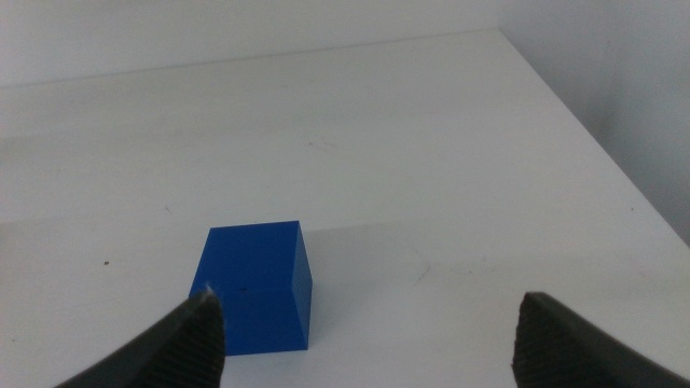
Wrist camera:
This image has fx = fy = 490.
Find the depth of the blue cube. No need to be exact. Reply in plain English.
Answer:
25 cm, roughly.
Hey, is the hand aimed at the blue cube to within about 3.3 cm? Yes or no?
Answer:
no
